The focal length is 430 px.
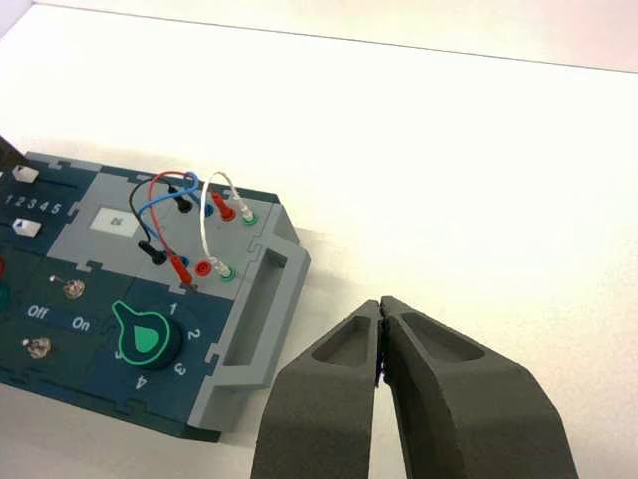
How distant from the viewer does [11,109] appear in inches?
26.24

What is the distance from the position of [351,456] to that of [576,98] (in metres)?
0.59

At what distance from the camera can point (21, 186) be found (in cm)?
46.4

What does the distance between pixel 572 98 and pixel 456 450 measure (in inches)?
22.71

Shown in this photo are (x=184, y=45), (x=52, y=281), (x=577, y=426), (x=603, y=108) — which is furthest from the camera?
(x=184, y=45)

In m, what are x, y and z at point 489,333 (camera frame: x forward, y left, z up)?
(0.399, -0.166, -0.092)

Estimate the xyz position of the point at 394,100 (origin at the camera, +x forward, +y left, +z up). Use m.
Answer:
(0.557, -0.101, 0.185)

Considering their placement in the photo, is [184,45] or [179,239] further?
[184,45]

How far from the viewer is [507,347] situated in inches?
15.33

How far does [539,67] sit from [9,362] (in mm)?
670

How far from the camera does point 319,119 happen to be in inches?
22.07

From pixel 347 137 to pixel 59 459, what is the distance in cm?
45.5

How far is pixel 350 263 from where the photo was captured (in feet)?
1.50

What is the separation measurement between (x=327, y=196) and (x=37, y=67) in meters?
0.55

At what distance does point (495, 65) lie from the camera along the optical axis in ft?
1.83

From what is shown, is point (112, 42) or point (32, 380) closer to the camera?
point (32, 380)

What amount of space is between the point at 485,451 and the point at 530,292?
0.39 m

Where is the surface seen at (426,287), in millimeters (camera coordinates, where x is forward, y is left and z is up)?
(431, -111, -50)

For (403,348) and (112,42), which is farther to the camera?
(112,42)

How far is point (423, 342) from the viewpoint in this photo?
99 millimetres

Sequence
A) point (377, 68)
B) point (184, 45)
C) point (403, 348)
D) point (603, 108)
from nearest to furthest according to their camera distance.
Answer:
1. point (403, 348)
2. point (603, 108)
3. point (377, 68)
4. point (184, 45)

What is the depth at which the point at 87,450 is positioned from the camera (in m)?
0.41

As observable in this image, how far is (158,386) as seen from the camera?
0.34m
